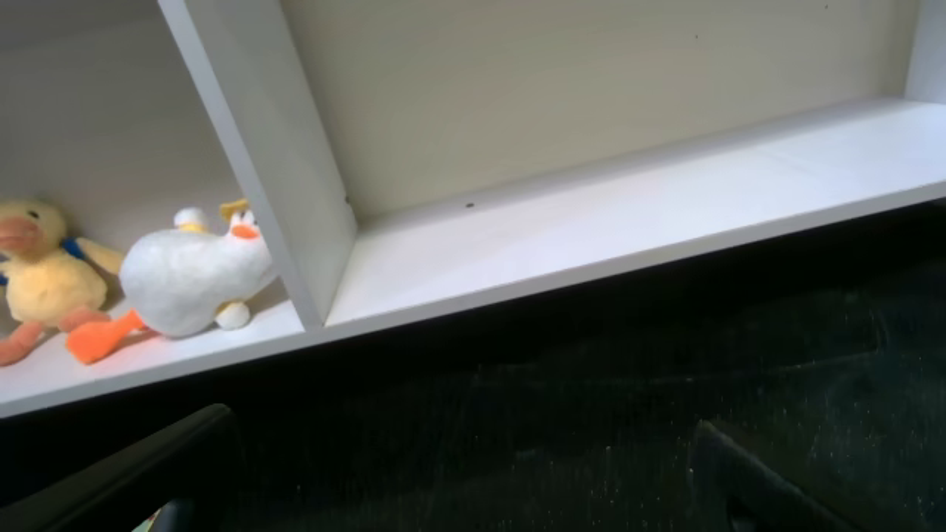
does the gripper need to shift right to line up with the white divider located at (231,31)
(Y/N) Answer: N.
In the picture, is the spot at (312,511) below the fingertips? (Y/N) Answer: Y.
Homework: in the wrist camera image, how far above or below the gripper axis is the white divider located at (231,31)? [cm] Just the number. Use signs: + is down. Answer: -6.4
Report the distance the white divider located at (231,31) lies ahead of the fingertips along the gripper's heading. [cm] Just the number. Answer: 23.5
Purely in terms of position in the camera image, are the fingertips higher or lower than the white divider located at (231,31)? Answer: Lower.
